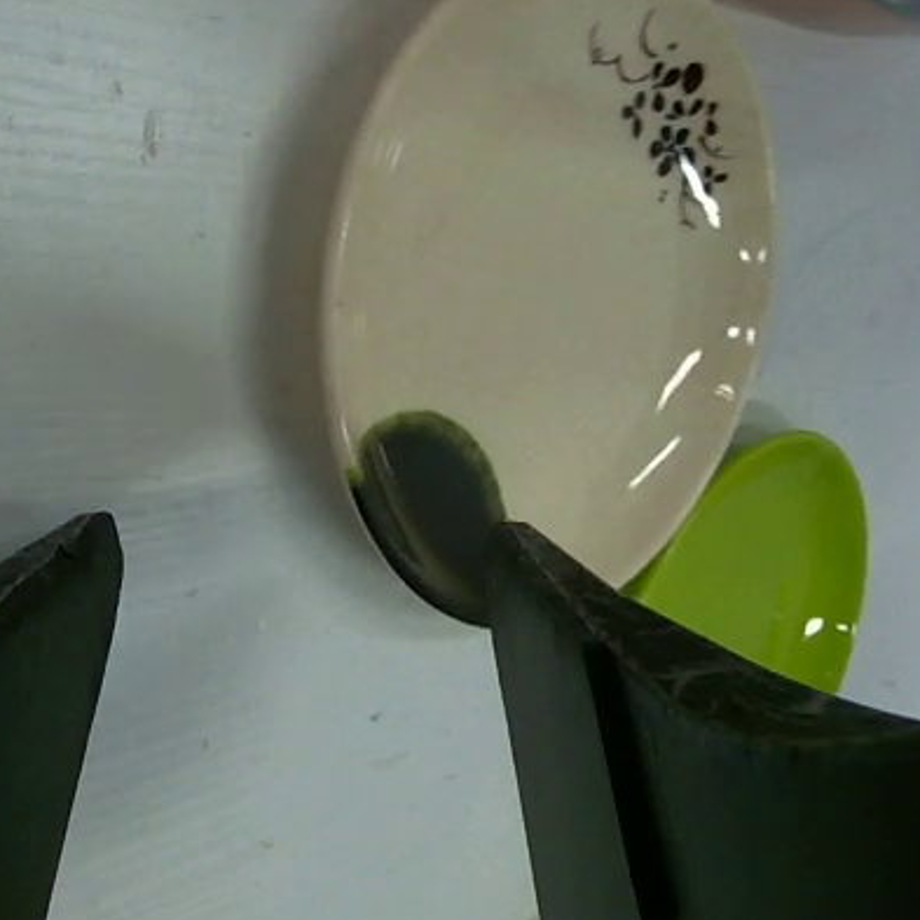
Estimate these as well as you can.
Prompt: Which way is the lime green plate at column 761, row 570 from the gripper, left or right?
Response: right

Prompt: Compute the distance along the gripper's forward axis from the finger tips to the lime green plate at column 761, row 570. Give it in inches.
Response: 3.2

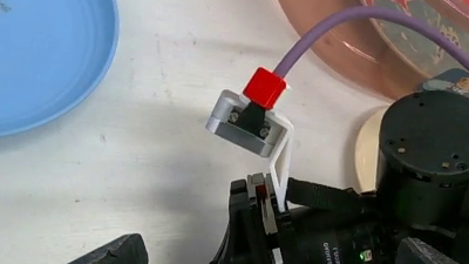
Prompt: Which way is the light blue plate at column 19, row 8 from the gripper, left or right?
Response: left

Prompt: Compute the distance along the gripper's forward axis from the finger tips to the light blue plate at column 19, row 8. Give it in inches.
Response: 9.4

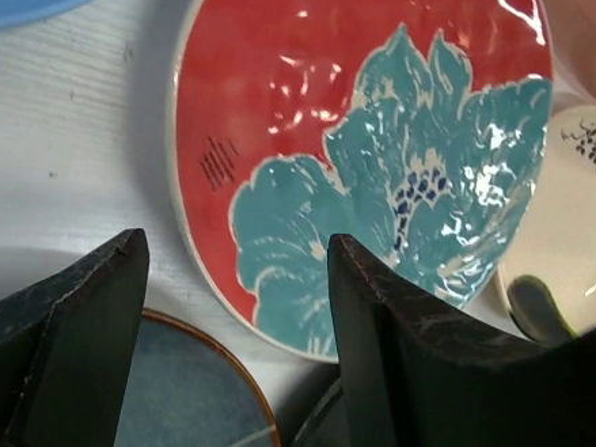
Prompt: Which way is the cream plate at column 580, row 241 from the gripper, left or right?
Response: right

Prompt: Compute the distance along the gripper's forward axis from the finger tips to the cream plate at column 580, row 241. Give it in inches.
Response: 4.6

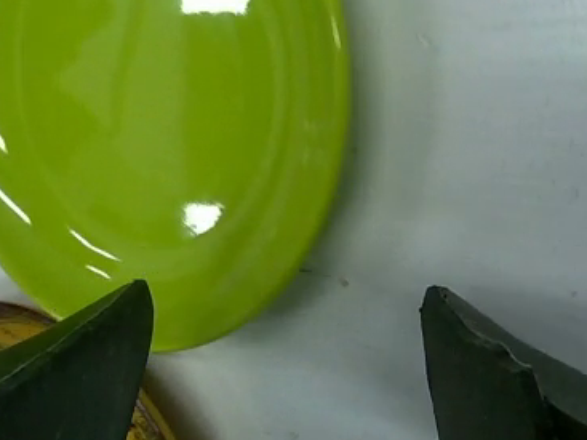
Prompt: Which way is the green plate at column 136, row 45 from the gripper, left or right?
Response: left

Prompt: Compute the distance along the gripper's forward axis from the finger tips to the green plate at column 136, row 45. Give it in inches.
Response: 2.6

